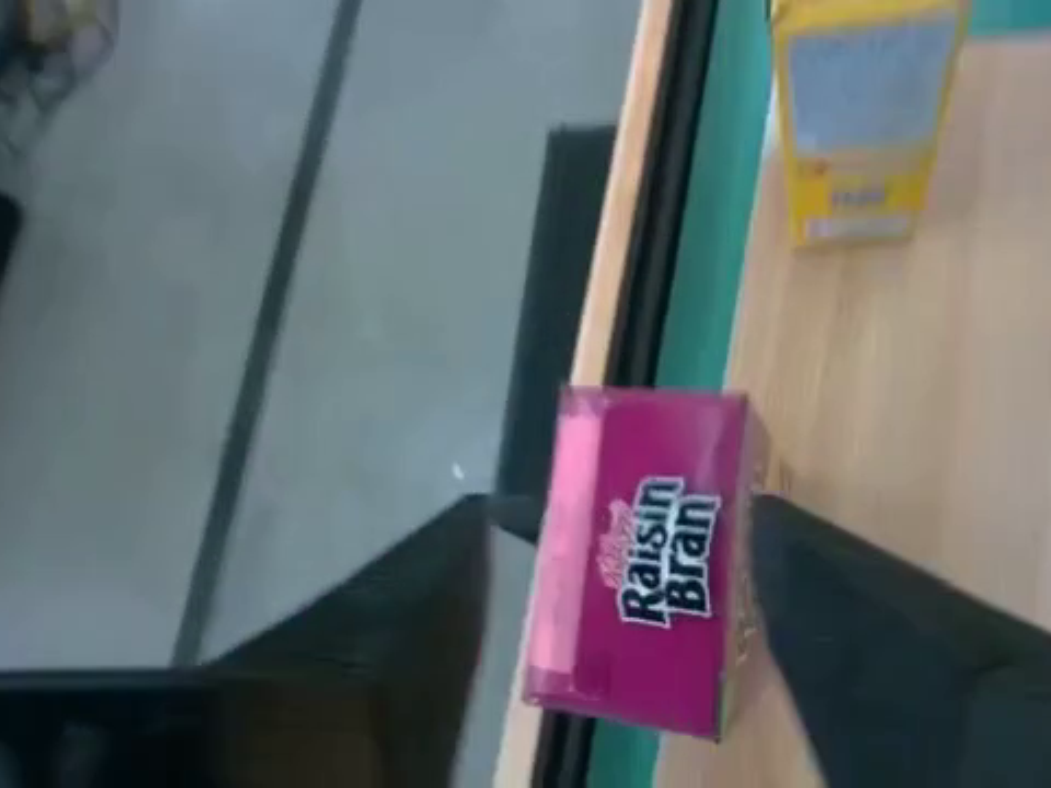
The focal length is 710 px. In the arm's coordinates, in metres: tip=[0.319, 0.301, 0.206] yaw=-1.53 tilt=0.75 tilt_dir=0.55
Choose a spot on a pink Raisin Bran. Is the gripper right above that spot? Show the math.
Pink Raisin Bran: pixel (644, 548)
Where the gripper would land: (686, 543)
Offset right in the picture ≈ -0.009 m
Offset up in the picture ≈ -0.001 m
Picture right, in the arm's axes = (cos(yaw), sin(yaw)) = (cos(-1.53), sin(-1.53)) = (0.041, -0.999)
Picture up, in the arm's axes = (-sin(yaw), cos(yaw)) = (0.999, 0.041)
Move = offset right * picture right + offset up * picture up = -0.009 * (0.041, -0.999) + (-0.001) * (0.999, 0.041) = (-0.001, 0.009) m
Goal = tip + move = (0.319, 0.301) + (-0.001, 0.009) = (0.318, 0.310) m
Length of the move = sqrt((-0.001)^2 + 0.009^2) = 0.009 m
Lined up (within 0.02 m)? 0.009 < 0.02, so yes
